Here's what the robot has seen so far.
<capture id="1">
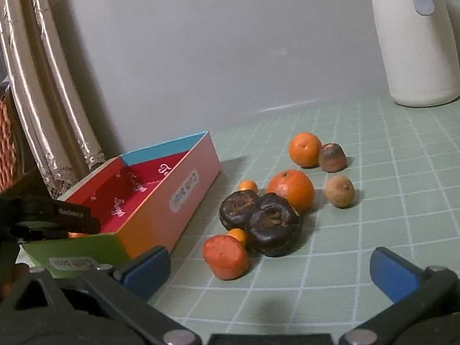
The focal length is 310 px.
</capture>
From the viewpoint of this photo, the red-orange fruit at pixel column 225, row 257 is 22.2 cm away.
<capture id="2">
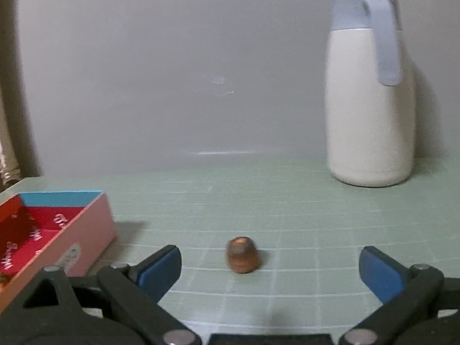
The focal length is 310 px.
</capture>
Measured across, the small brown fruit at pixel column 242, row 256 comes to 3.0 cm.
